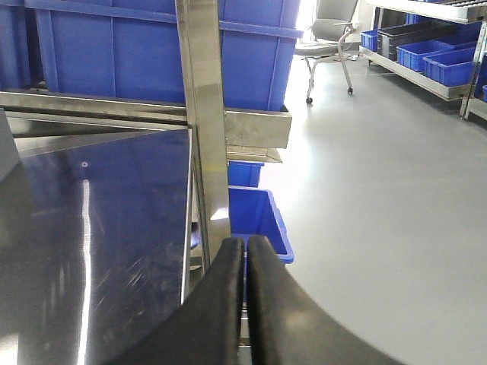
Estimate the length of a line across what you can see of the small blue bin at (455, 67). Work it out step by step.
Real size ≈ 36.2 cm
Endpoints: (424, 73), (472, 65)
Apparent size = √((472 - 424)² + (73 - 65)²) = 49 px
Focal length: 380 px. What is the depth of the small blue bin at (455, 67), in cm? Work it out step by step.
Depth = focal length · real size / apparent size = 380 · 36.2 / 49 = 280.7 cm
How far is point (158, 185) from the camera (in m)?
0.465
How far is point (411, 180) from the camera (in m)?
2.008
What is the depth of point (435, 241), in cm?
155.6
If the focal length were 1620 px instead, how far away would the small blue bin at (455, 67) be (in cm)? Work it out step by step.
Depth = focal length · real size / apparent size = 1620 · 36.2 / 49 = 1196.8 cm
